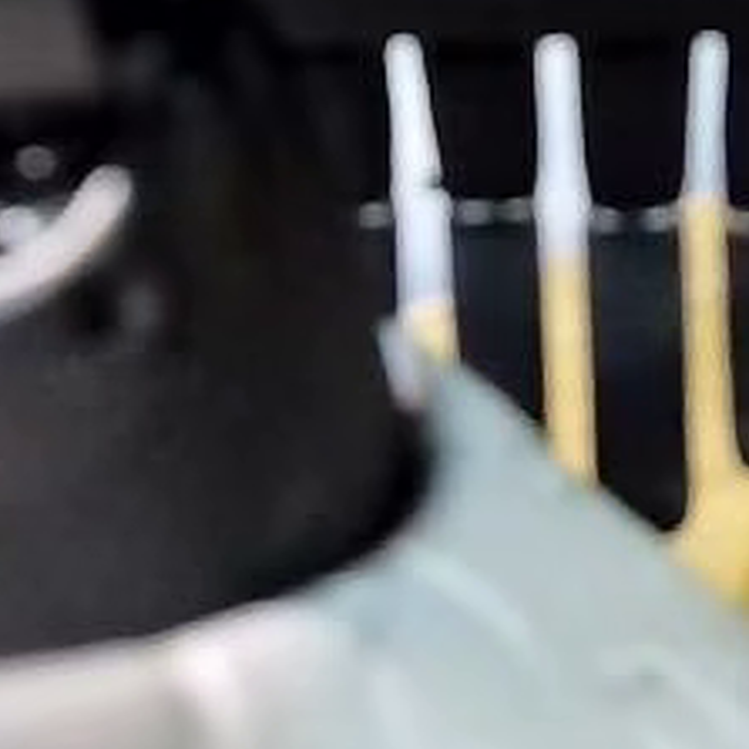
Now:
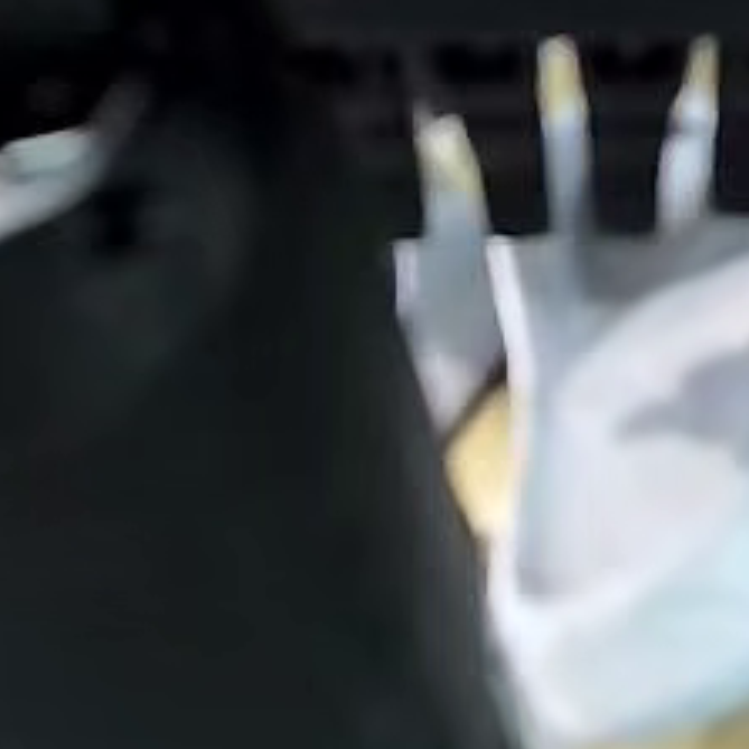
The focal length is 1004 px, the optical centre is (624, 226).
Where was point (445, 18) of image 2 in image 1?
on the gripper
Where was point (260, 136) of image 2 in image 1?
on the gripper
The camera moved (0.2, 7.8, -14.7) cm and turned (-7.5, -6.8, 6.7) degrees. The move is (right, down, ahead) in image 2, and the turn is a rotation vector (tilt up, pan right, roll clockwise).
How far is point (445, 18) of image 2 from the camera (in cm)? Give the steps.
In image 1: it moves with the camera, so can't triangulate
Depth by eye ≈ 6.8 cm
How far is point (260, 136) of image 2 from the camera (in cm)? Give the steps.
In image 1: it moves with the camera, so can't triangulate
Depth by eye ≈ 6.2 cm
